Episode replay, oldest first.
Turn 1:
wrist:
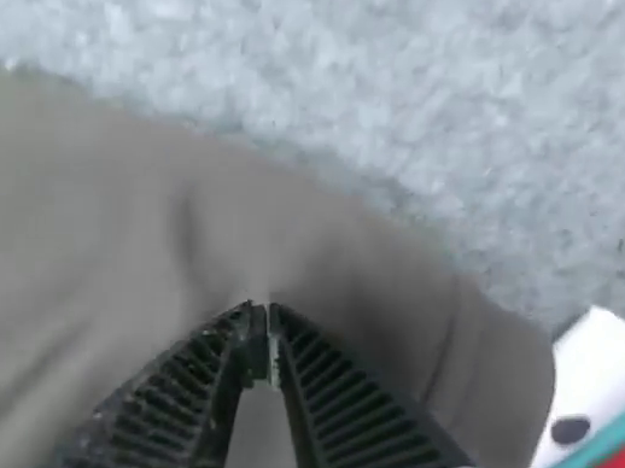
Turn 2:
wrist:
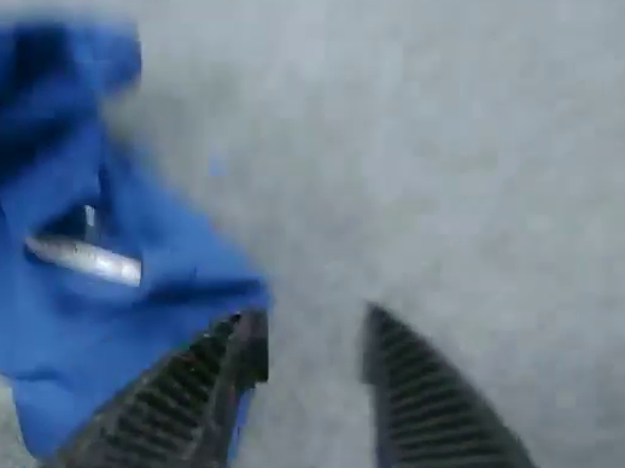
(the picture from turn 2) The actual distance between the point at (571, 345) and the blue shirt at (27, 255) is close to 30.3 centimeters.
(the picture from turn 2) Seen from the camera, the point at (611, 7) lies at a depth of 35.5 centimeters.
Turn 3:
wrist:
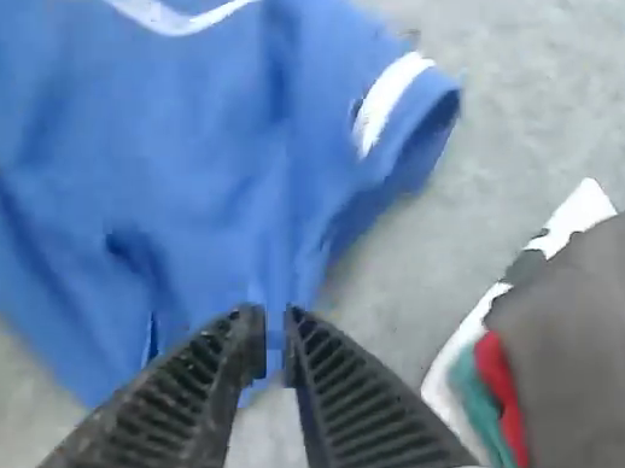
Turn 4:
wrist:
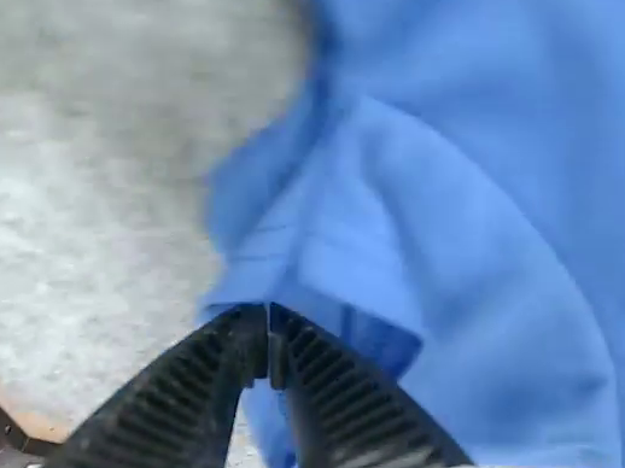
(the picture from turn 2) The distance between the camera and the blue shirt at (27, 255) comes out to 29.5 centimeters.
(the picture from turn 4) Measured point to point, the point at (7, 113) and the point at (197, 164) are 4.5 centimeters apart.
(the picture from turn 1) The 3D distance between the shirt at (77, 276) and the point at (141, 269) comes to 1.5 centimeters.
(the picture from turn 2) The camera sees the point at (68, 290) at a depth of 29.3 centimeters.
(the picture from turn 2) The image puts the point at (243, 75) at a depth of 32.7 centimeters.
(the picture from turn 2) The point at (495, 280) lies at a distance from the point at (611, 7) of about 19.4 centimeters.
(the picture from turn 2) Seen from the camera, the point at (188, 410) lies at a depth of 9.6 centimeters.
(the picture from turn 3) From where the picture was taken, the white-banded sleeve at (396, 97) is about 23.0 centimeters away.
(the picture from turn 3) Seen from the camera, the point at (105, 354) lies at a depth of 23.3 centimeters.
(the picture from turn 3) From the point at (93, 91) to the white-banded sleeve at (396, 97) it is 12.7 centimeters.
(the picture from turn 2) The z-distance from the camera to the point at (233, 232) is 30.7 centimeters.
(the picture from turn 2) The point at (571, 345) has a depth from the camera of 30.8 centimeters.
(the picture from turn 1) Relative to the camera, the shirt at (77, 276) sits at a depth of 12.9 centimeters.
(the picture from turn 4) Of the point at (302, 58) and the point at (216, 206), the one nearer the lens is the point at (302, 58).
